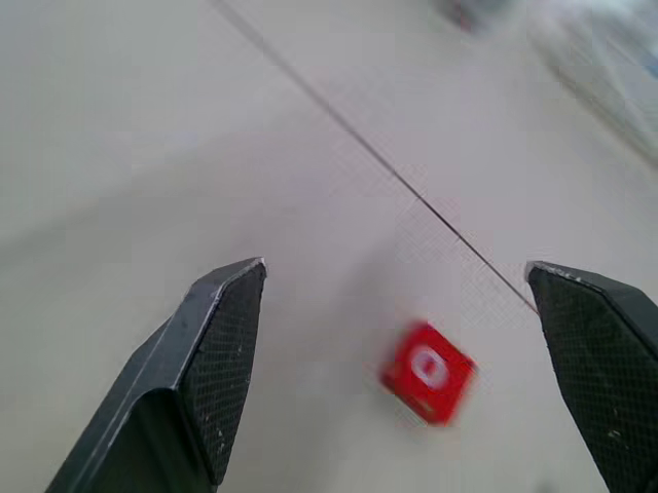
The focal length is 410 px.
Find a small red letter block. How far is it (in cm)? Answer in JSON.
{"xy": [428, 374], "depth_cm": 14.7}
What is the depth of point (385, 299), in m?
0.162
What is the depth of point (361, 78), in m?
0.224
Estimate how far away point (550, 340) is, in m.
0.089
